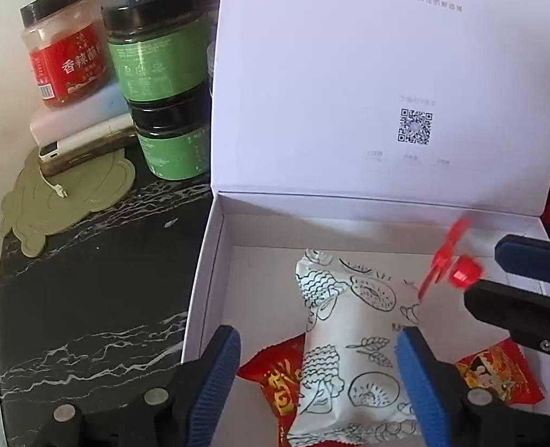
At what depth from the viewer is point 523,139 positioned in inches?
6.31

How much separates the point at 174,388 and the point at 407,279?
0.594ft

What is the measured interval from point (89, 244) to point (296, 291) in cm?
17.2

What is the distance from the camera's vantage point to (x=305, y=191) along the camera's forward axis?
0.187 meters

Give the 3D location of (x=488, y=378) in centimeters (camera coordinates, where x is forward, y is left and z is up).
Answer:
(14.9, -12.4, -9.1)

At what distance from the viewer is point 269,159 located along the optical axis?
181 mm

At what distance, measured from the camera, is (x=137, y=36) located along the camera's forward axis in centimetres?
17.1

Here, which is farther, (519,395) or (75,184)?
(75,184)

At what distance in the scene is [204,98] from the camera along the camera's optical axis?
224mm

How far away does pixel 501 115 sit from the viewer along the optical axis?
0.157 metres

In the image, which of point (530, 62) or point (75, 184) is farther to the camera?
point (75, 184)

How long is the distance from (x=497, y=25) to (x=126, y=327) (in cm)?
30.5

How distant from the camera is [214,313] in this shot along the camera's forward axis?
18.4cm

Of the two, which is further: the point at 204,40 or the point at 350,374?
the point at 204,40

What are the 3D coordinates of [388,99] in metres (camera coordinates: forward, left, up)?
(0.163, -0.059, 0.068)

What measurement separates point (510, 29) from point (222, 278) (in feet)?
0.789

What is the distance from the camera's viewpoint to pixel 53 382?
0.175 meters
